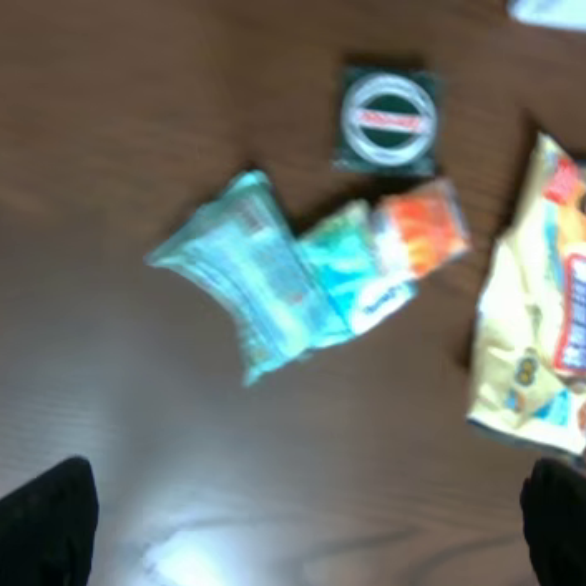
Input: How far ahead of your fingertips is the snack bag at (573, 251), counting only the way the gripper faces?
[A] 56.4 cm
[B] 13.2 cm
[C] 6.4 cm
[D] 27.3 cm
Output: D
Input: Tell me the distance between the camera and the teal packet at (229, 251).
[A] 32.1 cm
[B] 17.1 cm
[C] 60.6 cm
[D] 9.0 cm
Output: A
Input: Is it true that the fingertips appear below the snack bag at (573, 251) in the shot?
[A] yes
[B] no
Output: A
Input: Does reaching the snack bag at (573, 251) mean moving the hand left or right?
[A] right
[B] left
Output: A
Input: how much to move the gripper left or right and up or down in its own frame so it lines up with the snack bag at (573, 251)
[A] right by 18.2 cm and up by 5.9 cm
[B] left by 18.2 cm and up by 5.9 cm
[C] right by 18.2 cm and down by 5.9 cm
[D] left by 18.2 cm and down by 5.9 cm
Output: C
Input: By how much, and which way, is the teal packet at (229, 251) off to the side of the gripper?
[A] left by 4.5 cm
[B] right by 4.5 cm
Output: A
